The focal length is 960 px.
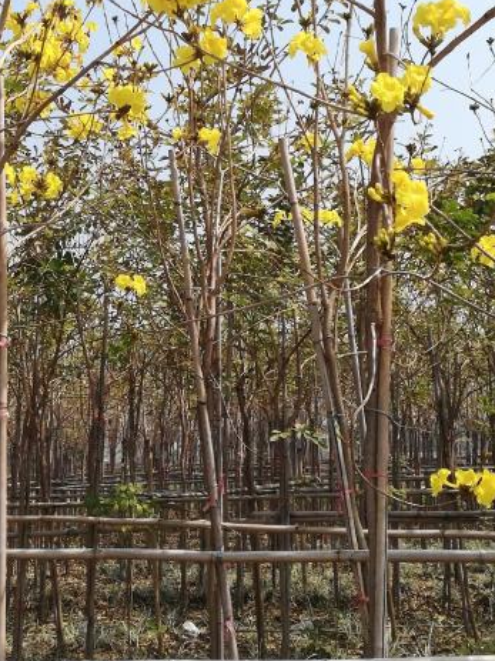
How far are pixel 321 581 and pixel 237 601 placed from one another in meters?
1.13

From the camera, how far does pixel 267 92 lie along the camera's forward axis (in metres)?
4.71

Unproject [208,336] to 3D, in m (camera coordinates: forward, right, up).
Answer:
(4.00, -0.16, -0.02)

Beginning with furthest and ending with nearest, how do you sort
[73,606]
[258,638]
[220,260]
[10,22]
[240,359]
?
1. [240,359]
2. [73,606]
3. [258,638]
4. [220,260]
5. [10,22]

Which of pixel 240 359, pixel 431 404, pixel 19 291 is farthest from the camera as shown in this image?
pixel 431 404

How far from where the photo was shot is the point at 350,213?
10.2 feet

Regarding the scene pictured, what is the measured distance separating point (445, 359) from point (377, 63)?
8.89 meters

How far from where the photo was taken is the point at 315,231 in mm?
3129

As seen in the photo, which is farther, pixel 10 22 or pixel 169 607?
pixel 169 607

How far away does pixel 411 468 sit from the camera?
12.2m

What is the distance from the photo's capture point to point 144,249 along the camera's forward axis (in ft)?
21.6

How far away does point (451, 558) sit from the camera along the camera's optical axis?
139 inches

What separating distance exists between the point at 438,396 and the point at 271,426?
169 cm

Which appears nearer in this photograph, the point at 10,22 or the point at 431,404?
the point at 10,22

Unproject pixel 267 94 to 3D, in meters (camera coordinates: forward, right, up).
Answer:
(4.76, 0.10, 1.18)

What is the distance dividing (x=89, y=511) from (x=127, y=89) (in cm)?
500

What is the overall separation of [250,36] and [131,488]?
4.00 m

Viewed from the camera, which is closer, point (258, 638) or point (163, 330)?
point (258, 638)

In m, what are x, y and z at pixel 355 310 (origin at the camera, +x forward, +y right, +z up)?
(6.25, 0.68, 0.14)

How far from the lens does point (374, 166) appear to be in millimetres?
2173

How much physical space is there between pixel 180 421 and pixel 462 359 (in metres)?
3.81

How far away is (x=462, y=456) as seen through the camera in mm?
26396

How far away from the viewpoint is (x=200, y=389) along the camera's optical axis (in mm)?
3509
